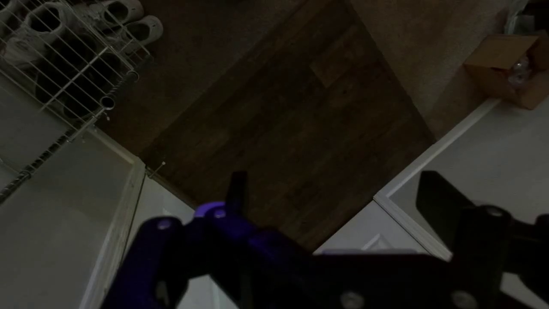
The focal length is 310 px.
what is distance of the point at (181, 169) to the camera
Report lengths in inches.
approximately 63.3 inches
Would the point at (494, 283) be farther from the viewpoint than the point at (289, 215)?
no
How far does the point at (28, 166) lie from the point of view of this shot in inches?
approximately 33.3 inches
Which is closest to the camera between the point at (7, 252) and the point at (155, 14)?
the point at (7, 252)
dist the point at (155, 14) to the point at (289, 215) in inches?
approximately 49.6 inches
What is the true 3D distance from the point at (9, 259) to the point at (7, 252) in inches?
approximately 0.6 inches
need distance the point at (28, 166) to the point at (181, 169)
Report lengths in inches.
approximately 30.9 inches
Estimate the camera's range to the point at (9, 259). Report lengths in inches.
approximately 26.0 inches
